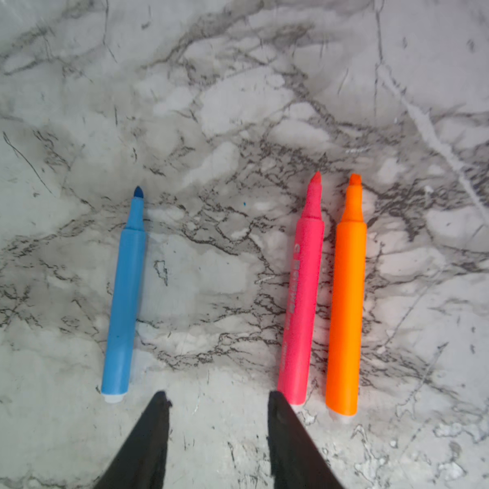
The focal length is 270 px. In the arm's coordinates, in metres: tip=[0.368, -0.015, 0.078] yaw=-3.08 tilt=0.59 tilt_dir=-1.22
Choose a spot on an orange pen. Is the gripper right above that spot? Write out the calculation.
Orange pen: pixel (350, 230)
Going straight down, the gripper lands at: (236, 349)
Offset right in the image ≈ 0.063 m
Offset up in the image ≈ 0.064 m
Image right, in the arm's axes = (cos(yaw), sin(yaw)) = (cos(-3.08), sin(-3.08)) = (-0.998, -0.062)
Image up, in the arm's axes = (-sin(yaw), cos(yaw)) = (0.062, -0.998)
Move = offset right * image right + offset up * image up = 0.063 * (-0.998, -0.062) + 0.064 * (0.062, -0.998) = (-0.059, -0.068) m
Goal = tip + move = (0.368, -0.015) + (-0.059, -0.068) = (0.309, -0.083) m
Distance to move = sqrt((-0.059)^2 + (-0.068)^2) = 0.090 m
Lined up (within 0.02 m)? 0.090 >= 0.02, so no
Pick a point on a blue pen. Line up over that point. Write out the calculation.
Blue pen: pixel (133, 235)
Going straight down, the gripper lands at: (236, 349)
Offset right in the image ≈ -0.063 m
Offset up in the image ≈ 0.065 m
Image right, in the arm's axes = (cos(yaw), sin(yaw)) = (cos(-3.08), sin(-3.08)) = (-0.998, -0.062)
Image up, in the arm's axes = (-sin(yaw), cos(yaw)) = (0.062, -0.998)
Move = offset right * image right + offset up * image up = -0.063 * (-0.998, -0.062) + 0.065 * (0.062, -0.998) = (0.067, -0.061) m
Goal = tip + move = (0.368, -0.015) + (0.067, -0.061) = (0.435, -0.076) m
Distance to move = sqrt(0.067^2 + (-0.061)^2) = 0.091 m
Lined up already (within 0.02 m)? 0.091 >= 0.02, so no
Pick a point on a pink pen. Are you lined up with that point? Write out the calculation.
Pink pen: pixel (309, 230)
Going straight down, the gripper lands at: (236, 349)
Offset right in the image ≈ 0.042 m
Offset up in the image ≈ 0.065 m
Image right, in the arm's axes = (cos(yaw), sin(yaw)) = (cos(-3.08), sin(-3.08)) = (-0.998, -0.062)
Image up, in the arm's axes = (-sin(yaw), cos(yaw)) = (0.062, -0.998)
Move = offset right * image right + offset up * image up = 0.042 * (-0.998, -0.062) + 0.065 * (0.062, -0.998) = (-0.038, -0.067) m
Goal = tip + move = (0.368, -0.015) + (-0.038, -0.067) = (0.330, -0.082) m
Distance to move = sqrt((-0.038)^2 + (-0.067)^2) = 0.077 m
Lined up (within 0.02 m)? 0.077 >= 0.02, so no
